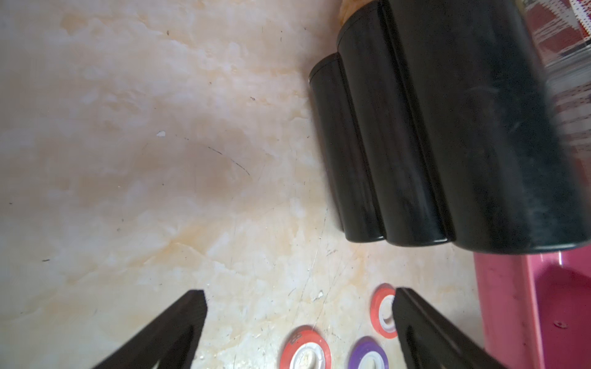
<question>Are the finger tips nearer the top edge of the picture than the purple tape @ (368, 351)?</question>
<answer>yep</answer>
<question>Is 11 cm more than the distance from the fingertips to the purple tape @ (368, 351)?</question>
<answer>nope</answer>
